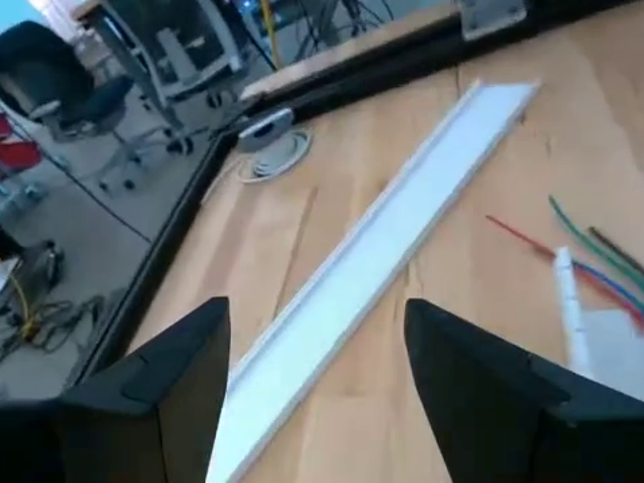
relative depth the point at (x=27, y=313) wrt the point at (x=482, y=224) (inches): 78
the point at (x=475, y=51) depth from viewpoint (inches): 16
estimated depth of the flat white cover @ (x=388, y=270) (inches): 11
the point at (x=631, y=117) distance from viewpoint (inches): 11
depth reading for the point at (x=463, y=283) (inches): 10
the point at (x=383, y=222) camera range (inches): 13
